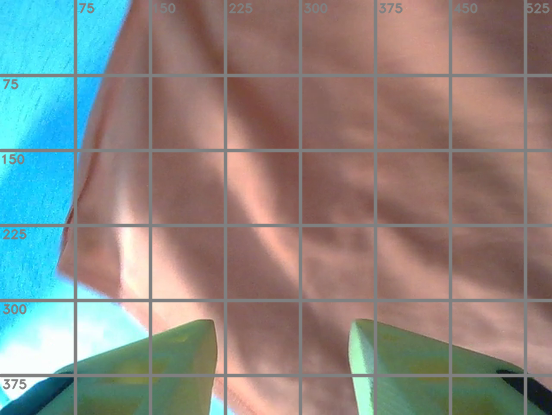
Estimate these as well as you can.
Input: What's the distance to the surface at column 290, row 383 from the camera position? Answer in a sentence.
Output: In camera coordinates, the surface at column 290, row 383 has a depth of 0.207 meters.
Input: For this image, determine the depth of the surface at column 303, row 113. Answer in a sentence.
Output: Looking through the camera, the surface at column 303, row 113 is about 0.203 meters away.
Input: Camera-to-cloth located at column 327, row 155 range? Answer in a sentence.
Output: From the lens, the cloth located at column 327, row 155 is about 0.197 meters away.
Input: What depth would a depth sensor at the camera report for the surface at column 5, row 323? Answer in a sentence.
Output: The distance from the camera to the surface at column 5, row 323 is 0.317 meters.
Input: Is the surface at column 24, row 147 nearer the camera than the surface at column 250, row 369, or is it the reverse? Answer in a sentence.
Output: For the surface at column 24, row 147 versus the surface at column 250, row 369, closer to the camera is the surface at column 250, row 369.
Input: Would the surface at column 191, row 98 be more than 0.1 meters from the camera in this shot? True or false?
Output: true
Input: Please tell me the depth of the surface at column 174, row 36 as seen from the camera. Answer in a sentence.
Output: Seen from the camera, the surface at column 174, row 36 lies at a depth of 0.239 meters.
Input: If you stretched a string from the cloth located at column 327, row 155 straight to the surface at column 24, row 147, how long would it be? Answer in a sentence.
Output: The direct distance between the cloth located at column 327, row 155 and the surface at column 24, row 147 works out to 0.283 meters.
